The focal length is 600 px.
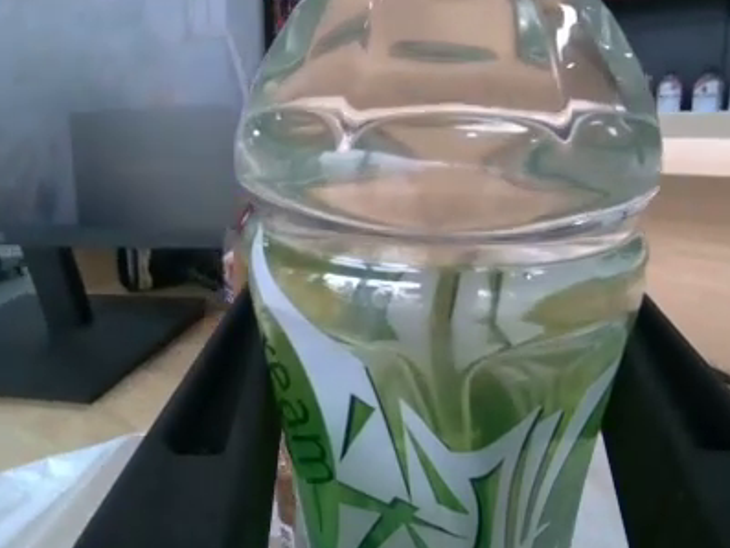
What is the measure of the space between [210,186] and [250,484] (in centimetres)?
37.8

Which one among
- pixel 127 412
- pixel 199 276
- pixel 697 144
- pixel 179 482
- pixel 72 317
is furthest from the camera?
pixel 199 276

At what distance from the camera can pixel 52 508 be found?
8.62 inches

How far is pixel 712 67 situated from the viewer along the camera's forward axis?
167.2 cm

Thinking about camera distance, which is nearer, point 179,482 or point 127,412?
point 179,482

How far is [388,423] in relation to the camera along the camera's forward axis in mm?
86

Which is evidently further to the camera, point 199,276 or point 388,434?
point 199,276

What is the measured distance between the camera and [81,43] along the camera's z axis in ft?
1.491

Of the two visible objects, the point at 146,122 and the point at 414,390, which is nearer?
the point at 414,390

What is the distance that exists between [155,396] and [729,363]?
0.409 metres

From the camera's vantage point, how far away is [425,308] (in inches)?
3.14

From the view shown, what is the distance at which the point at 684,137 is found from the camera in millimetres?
288

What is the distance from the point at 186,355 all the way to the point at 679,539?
47.5 centimetres

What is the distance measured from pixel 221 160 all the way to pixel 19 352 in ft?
0.852

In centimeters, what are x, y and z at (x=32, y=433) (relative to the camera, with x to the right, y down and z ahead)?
(-23.0, 11.0, 41.8)

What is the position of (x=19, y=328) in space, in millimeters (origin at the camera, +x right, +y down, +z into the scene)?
(-324, 51, 572)

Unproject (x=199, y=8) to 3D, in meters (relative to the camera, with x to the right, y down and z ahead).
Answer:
(-0.113, -0.182, 0.418)

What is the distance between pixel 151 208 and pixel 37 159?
10.9cm

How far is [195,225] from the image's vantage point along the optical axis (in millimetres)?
446

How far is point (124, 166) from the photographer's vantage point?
459mm

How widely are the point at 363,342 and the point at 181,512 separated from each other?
0.102 ft

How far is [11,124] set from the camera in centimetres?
48.6

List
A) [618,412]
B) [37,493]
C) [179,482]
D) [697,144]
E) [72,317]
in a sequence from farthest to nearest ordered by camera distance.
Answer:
[72,317] > [697,144] > [37,493] > [618,412] > [179,482]
